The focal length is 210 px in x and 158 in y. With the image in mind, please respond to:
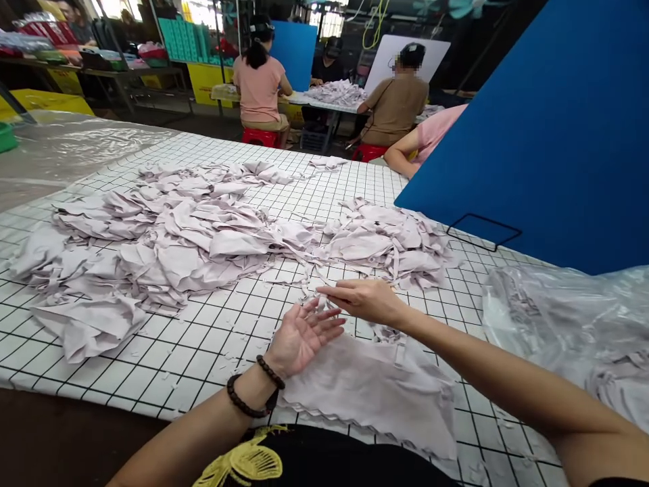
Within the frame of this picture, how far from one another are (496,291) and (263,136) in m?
2.193

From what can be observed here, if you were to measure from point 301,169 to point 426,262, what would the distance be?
0.691 metres

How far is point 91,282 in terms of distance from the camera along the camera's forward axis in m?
0.359

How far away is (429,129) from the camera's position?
39.21 inches

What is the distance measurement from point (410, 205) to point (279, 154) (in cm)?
67.0

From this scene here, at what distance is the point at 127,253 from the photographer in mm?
367

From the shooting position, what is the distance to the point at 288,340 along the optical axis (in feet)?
1.001

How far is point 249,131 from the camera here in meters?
1.866

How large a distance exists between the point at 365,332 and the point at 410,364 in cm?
9.1

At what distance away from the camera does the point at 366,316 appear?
318 mm

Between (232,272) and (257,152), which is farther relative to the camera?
(257,152)

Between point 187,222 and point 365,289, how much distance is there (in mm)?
413

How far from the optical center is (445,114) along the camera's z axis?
3.159 feet

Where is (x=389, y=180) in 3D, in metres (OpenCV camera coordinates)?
(0.275, -0.365, 0.984)

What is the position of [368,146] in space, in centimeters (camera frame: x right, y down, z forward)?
(40.0, -121.3, 210.3)

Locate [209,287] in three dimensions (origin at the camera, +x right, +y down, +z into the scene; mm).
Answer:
(-238, 122, 408)

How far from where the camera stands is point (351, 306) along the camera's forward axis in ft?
1.063

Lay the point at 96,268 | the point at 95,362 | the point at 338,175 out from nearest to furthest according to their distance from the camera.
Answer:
the point at 95,362 → the point at 96,268 → the point at 338,175

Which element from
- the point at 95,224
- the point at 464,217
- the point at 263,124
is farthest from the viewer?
the point at 263,124

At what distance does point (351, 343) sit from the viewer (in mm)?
387

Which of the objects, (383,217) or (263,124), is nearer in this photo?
(383,217)

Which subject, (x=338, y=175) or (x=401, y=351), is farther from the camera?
(x=338, y=175)

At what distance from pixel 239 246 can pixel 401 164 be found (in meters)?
0.935
